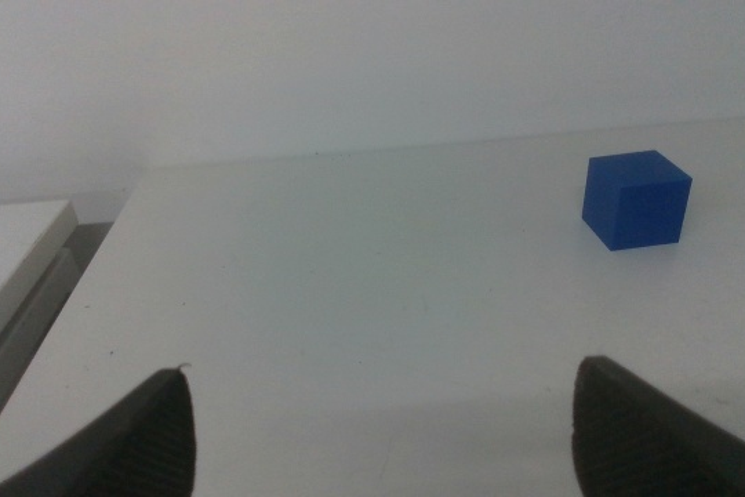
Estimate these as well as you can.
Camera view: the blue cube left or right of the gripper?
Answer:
right
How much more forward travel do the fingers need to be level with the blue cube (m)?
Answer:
0.294 m
